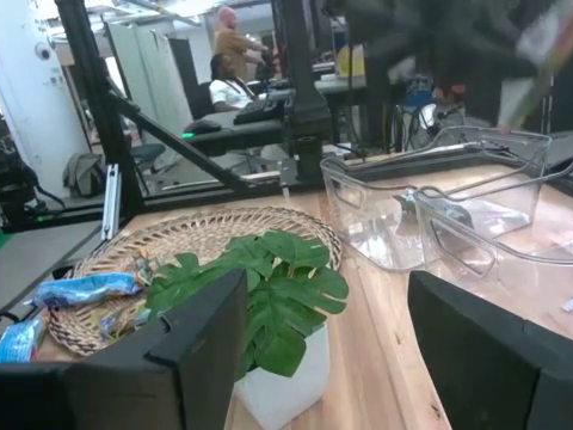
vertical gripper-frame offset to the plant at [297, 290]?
Down: 2.6 inches.

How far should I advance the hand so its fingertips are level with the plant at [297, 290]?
4.1 inches.

